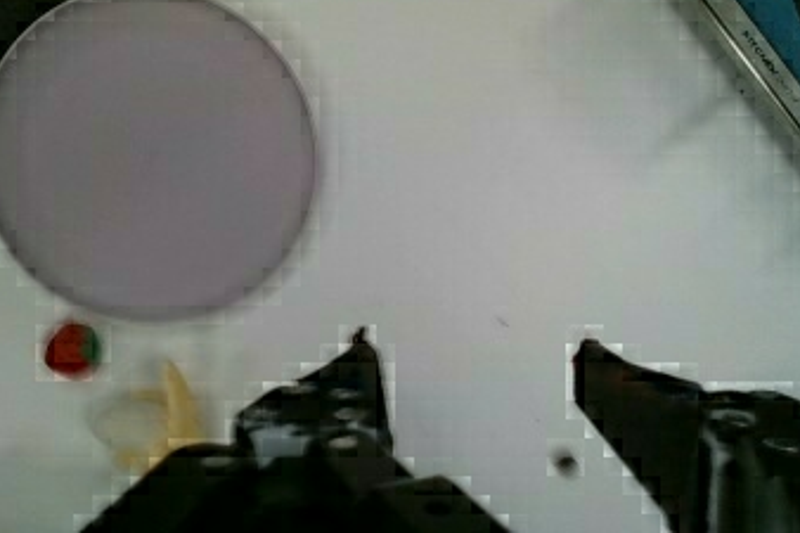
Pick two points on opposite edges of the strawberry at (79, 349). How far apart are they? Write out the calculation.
Actual size ≈ 4.0 cm
Edge pixels: (43, 349), (100, 349)
Apparent size = 100 - 43 = 57 px
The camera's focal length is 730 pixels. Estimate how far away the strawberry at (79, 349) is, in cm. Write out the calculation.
Depth = focal length × actual size / apparent size = 730 × 4.0 / 57 = 51.2 cm
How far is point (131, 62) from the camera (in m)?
0.507
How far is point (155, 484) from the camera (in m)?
0.099
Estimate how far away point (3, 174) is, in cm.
51.2
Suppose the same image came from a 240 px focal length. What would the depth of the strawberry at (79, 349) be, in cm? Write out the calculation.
Depth = focal length × actual size / apparent size = 240 × 4.0 / 57 = 16.8 cm
